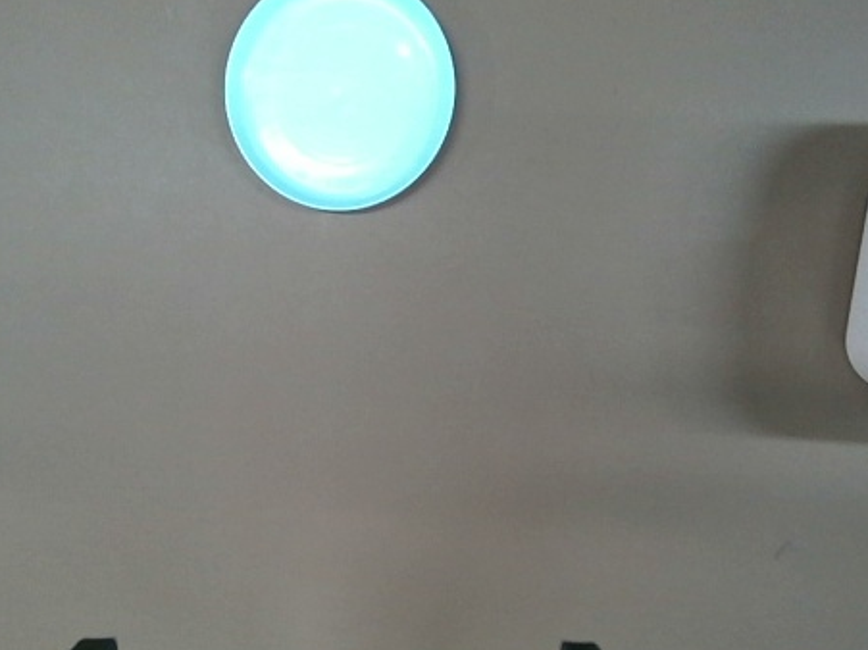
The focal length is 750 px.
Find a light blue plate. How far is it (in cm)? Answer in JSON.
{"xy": [337, 72], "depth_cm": 60.0}
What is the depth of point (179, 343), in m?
0.66
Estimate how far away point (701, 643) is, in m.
0.68
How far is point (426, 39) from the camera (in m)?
0.58
